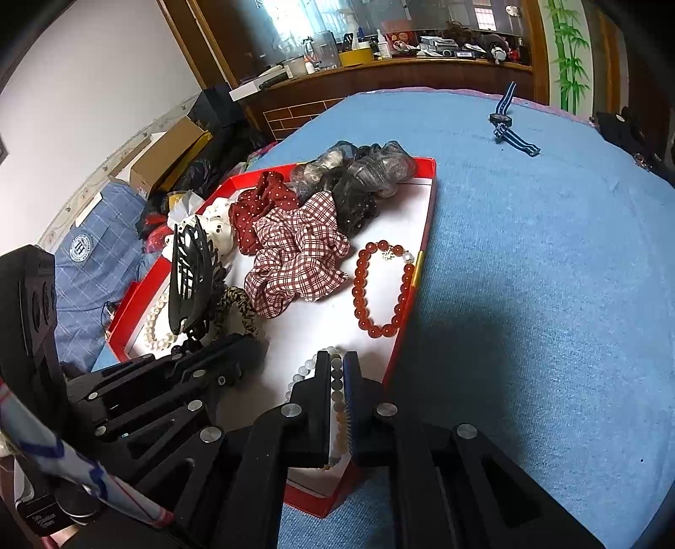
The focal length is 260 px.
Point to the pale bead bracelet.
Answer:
(305,366)

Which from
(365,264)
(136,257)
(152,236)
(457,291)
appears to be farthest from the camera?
(136,257)

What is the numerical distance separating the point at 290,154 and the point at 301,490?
43.2 cm

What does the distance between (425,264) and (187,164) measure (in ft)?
3.491

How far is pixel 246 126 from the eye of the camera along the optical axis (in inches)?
41.75

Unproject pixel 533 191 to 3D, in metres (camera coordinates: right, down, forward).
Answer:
(0.203, -0.102, 0.189)

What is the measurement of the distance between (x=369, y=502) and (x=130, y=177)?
116.1 cm

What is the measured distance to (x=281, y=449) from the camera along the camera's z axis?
0.062 metres

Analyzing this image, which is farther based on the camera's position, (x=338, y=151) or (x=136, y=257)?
(x=136, y=257)

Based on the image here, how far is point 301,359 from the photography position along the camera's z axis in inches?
6.21

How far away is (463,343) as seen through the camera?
0.137m

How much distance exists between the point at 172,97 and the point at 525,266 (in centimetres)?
179.1

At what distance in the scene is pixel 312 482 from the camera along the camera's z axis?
0.111m

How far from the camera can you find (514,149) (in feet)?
0.784

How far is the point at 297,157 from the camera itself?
14.12 inches

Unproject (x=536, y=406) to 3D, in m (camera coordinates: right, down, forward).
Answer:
(0.112, 0.063, 0.099)

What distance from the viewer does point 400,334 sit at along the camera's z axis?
139 millimetres

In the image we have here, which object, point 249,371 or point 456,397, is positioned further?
point 249,371
